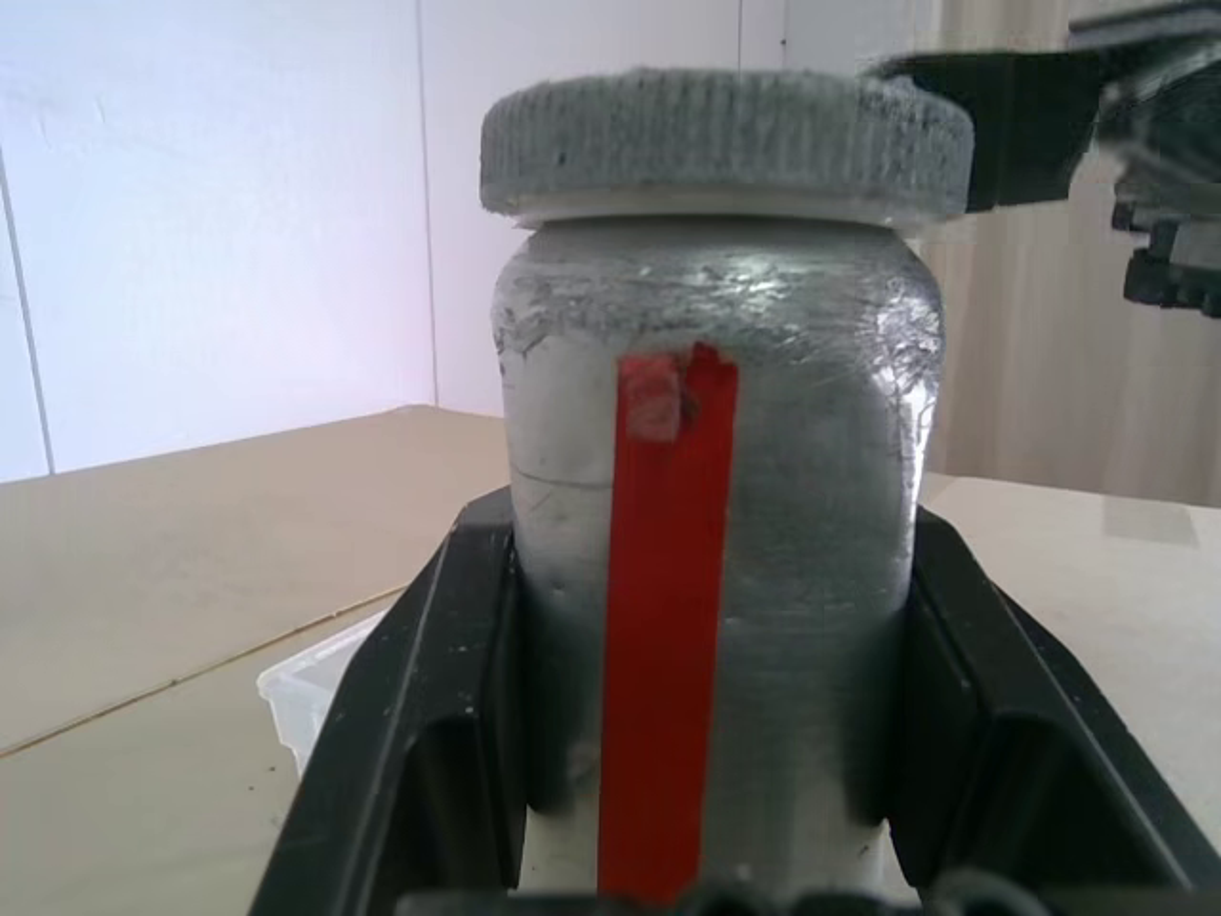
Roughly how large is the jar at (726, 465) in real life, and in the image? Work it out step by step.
True size ~ 6.9 cm
Edge pixels: (726, 73), (726, 878)
Apparent size = 878 - 73 = 805 px
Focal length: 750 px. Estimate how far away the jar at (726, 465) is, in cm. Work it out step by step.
Distance = focal length * true size / apparent size = 750 * 6.9 / 805 = 6.4 cm
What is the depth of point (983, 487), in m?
0.567
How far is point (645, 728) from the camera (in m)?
0.065
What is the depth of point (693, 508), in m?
0.061
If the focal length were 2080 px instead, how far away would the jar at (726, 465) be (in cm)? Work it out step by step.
Distance = focal length * true size / apparent size = 2080 * 6.9 / 805 = 17.8 cm
